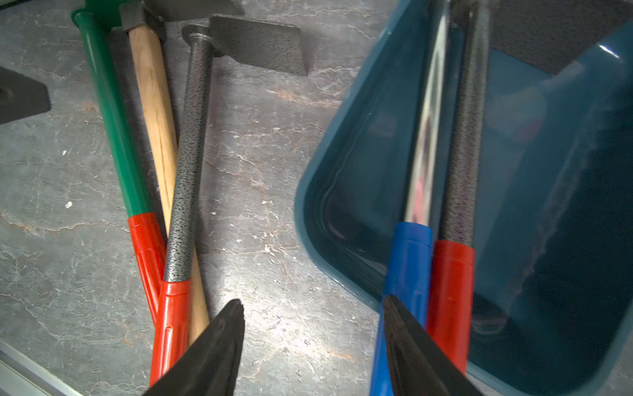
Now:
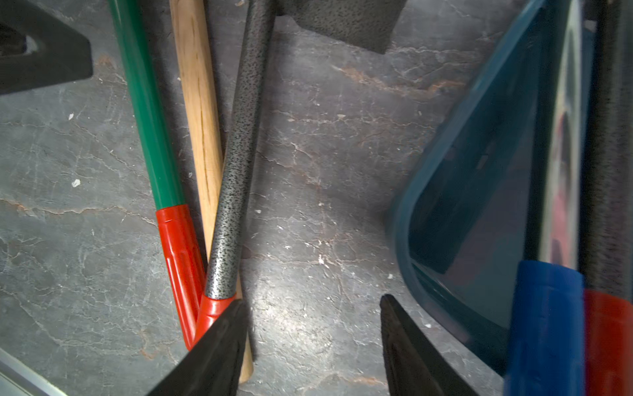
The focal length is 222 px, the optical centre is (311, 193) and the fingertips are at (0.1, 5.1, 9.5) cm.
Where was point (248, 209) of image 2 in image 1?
[204, 212]
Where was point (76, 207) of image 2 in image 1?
[69, 224]
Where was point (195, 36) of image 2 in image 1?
[153, 79]
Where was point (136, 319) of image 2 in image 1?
[118, 312]
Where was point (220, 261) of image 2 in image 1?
[173, 251]
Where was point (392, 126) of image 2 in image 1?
[319, 133]
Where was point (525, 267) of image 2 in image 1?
[396, 228]
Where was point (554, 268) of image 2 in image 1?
[412, 226]
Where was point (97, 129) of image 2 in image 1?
[84, 160]
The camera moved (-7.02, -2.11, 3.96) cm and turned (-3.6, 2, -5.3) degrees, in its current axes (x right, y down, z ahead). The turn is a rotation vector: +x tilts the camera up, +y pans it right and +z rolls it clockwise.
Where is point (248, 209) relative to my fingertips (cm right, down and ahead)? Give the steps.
In image 1: (204, 212)
Lens distortion: small
Without the rotation = (204, 212) rotated by (3.6, -2, 5.3) degrees = (194, 188)
Shift in x = 194 - 248 = -54 px
Pixels from centre = 194 - 311 = -117 px
Depth = (focal length · move right - pixels from centre · move ahead) / shift = (222 · (-7.02) - (-117) · 3.96) / (-54) = (-1558.44 - (-463.32)) / (-54) = -1095.12 / (-54) = 20.3 cm
Right of the camera = (x - centre x) · depth / focal length = (248 - 311) · 20.3 / 222 = -5.8 cm
Down from the camera = (y - centre y) · depth / focal length = (209 - 193) · 20.3 / 222 = 1.5 cm
Offset = (right, down, depth) - fingertips = (-5.8, 1.5, 20.3) - (0.1, 5.1, 9.5) = (-5.9, -3.6, 10.8) cm
Between the fingers? no
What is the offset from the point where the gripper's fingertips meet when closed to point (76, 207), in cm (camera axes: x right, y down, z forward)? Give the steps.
In image 1: (69, 224)
Lens distortion: small
Without the rotation = (69, 224) rotated by (3.6, -2, 5.3) degrees = (51, 187)
Shift in x = 51 - 76 = -25 px
Pixels from centre = 51 - 311 = -260 px
Depth = (focal length · move right - pixels from centre · move ahead) / shift = (222 · (-7.02) - (-260) · 3.96) / (-25) = (-1558.44 - (-1029.6)) / (-25) = -528.84 / (-25) = 21.2 cm
Right of the camera ≈ -22.6 cm
Down from the camera ≈ 1.3 cm
Offset = (right, down, depth) - fingertips = (-22.6, 1.3, 21.2) - (0.1, 5.1, 9.5) = (-22.7, -3.8, 11.7) cm
Between the fingers? no
